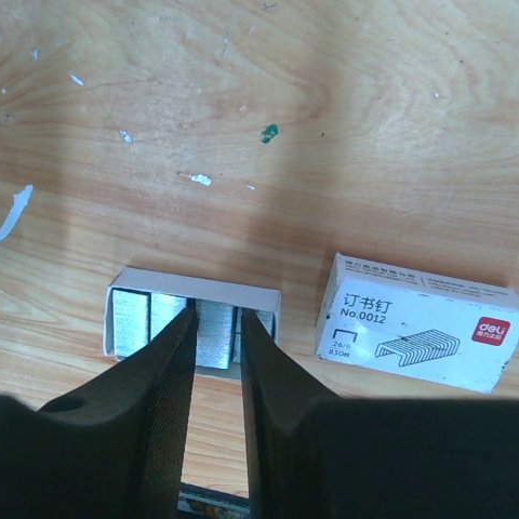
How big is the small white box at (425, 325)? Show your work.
True size: about 5.6 cm
Edge pixels: (322, 304), (516, 344)
Apparent size = sqrt((516 - 322)^2 + (344 - 304)^2) = 198 px
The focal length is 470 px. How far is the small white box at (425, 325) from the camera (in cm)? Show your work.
Depth = focal length * true size / apparent size = 470 * 5.6 / 198 = 13.3 cm
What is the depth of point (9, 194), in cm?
15.7
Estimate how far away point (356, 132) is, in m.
0.131
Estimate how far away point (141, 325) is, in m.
0.154
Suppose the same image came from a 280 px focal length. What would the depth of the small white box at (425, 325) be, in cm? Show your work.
Depth = focal length * true size / apparent size = 280 * 5.6 / 198 = 7.9 cm
